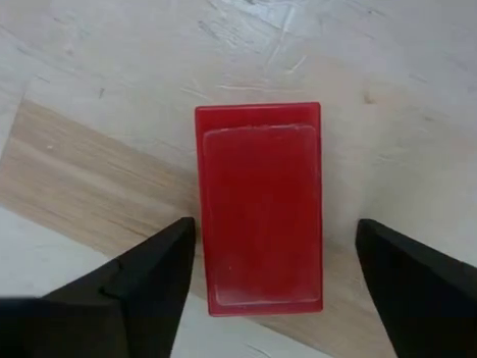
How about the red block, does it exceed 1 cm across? yes
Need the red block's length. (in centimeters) It's 6 cm long.
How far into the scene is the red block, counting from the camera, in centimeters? I'd say 9 cm.
